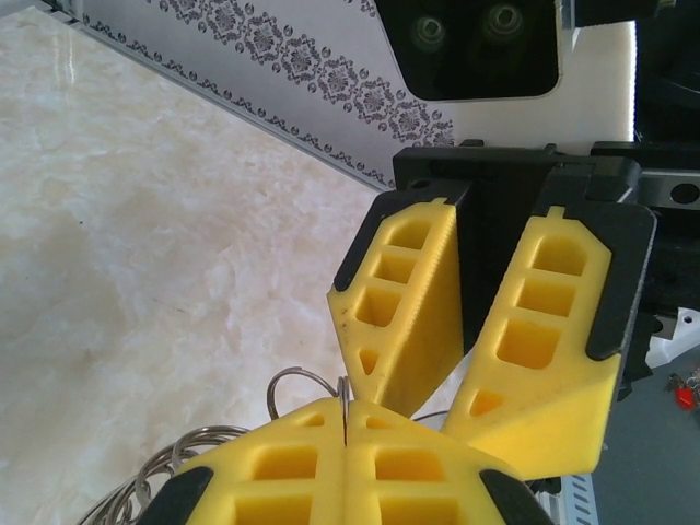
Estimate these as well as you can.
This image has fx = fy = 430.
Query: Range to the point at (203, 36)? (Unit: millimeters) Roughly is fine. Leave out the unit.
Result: 626
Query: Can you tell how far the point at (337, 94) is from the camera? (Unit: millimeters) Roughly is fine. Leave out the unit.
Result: 634
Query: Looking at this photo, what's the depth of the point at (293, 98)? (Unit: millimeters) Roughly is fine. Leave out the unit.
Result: 657
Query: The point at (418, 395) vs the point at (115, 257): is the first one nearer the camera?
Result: yep
